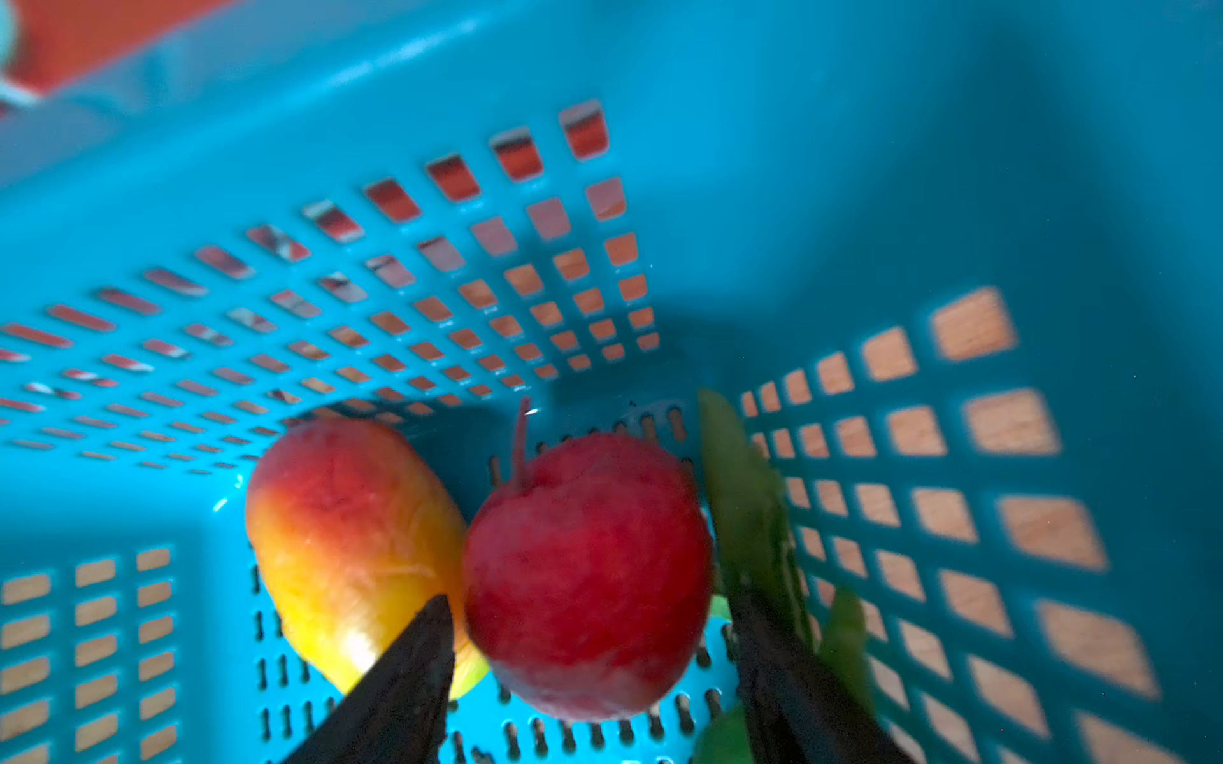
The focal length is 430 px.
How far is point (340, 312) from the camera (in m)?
0.090
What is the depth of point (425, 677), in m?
0.077
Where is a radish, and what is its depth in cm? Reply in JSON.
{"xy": [588, 552], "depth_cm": 9.1}
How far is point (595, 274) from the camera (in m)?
0.096
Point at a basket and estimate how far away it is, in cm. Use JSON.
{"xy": [558, 181], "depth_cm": 6.8}
